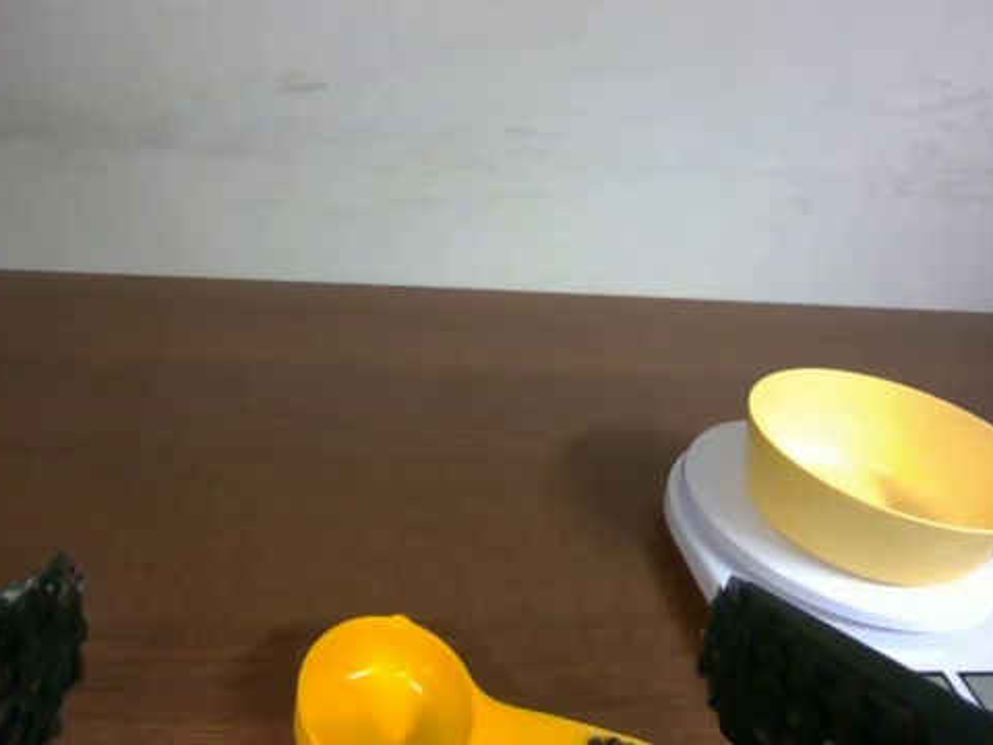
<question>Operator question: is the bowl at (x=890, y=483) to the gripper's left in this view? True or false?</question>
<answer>false</answer>
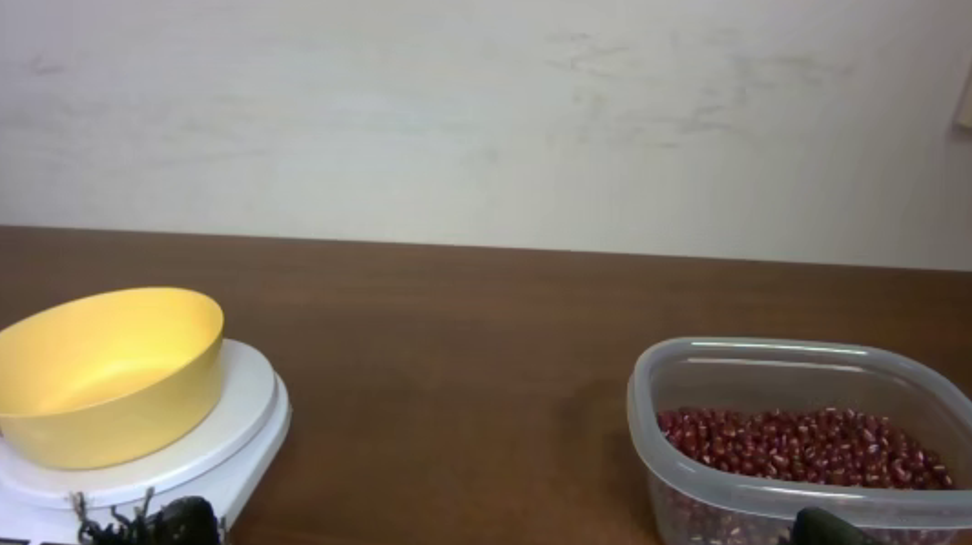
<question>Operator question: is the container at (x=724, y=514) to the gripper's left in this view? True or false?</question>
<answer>false</answer>
